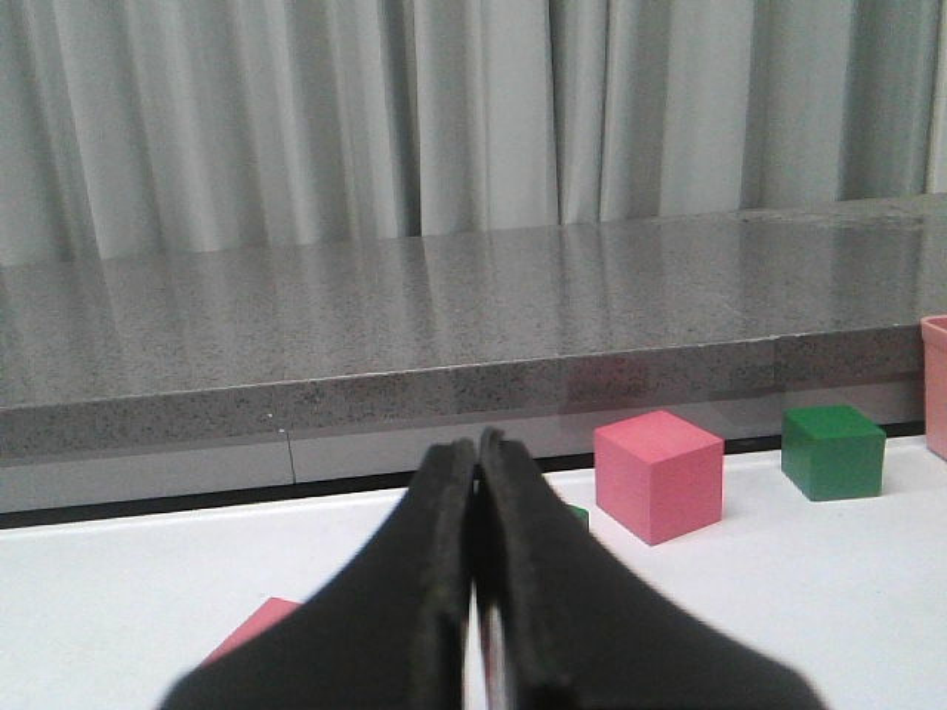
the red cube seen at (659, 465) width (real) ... 8.2 cm
